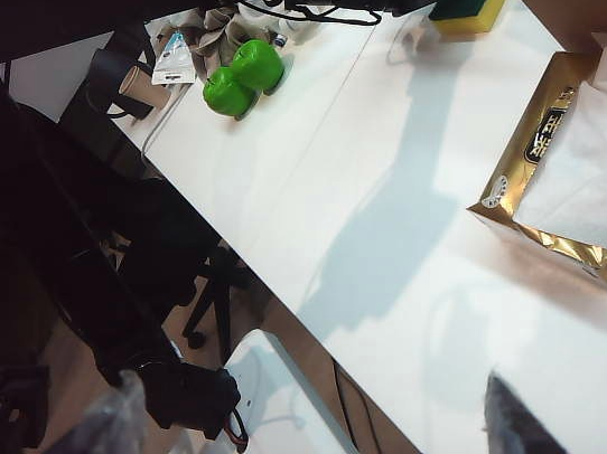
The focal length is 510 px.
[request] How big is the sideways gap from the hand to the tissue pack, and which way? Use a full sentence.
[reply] Laterally, the tissue pack lies away from the gripper tips by 0.144 metres right.
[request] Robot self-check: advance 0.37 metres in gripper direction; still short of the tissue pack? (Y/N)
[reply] N
